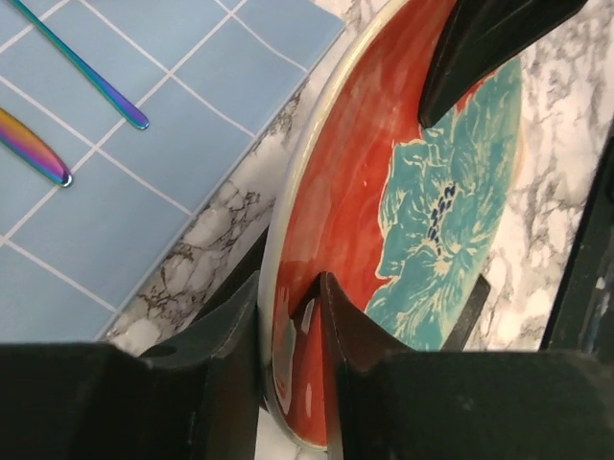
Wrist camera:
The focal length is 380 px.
Which lies at a shorter distance from the camera: the spot at (x=413, y=15) or the spot at (x=398, y=188)?

The spot at (x=413, y=15)

Find the depth of the spot at (x=445, y=265).

24.4 cm

For this image, determine the depth of the spot at (x=206, y=171).

28.9 cm

What depth would a depth sensor at the camera report for the spot at (x=454, y=143)?

20.0 cm

Can you see whether the spot at (x=105, y=283) or the spot at (x=554, y=34) is farther from the camera?

The spot at (x=554, y=34)

Please determine how far apart the spot at (x=398, y=188) and the spot at (x=554, y=34) are.

52.1 cm

In three-dimensional space, how far apart are the spot at (x=105, y=283) and the spot at (x=454, y=143)?

23.5 cm

Measure the spot at (x=206, y=171) to the spot at (x=445, y=265), straight line.

18.7 cm

